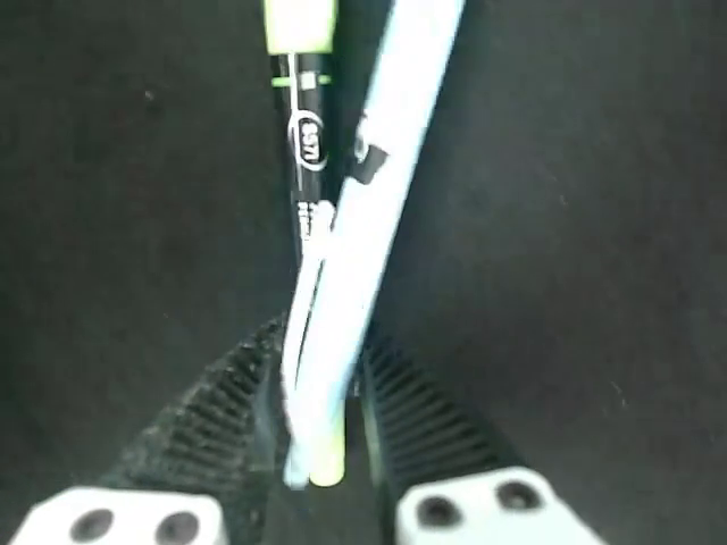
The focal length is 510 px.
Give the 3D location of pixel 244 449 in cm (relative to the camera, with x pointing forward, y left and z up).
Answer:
(9.0, 2.0, -3.2)

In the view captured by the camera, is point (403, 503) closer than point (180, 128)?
Yes

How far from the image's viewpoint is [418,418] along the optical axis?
0.098m

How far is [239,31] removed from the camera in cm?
10.4

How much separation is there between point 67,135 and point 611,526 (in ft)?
0.575

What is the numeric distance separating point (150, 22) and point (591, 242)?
0.106 m

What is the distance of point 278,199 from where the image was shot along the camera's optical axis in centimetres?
11.6

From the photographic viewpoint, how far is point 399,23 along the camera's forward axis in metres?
0.089

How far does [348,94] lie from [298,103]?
0.014 meters

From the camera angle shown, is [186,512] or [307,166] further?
[307,166]

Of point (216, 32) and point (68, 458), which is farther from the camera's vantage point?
point (68, 458)

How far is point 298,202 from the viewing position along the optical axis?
0.354 ft

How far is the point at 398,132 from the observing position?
0.093m

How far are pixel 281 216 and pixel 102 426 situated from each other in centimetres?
7.7

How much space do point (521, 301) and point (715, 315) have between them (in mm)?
47

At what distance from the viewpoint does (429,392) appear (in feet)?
0.339

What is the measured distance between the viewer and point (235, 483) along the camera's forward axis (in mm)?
84

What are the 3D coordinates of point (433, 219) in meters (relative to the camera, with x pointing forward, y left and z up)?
(0.118, -0.017, 0.011)

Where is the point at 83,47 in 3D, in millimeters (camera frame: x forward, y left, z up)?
(104, 55, 44)

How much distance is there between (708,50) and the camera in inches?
4.10

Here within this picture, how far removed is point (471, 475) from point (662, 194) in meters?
0.076
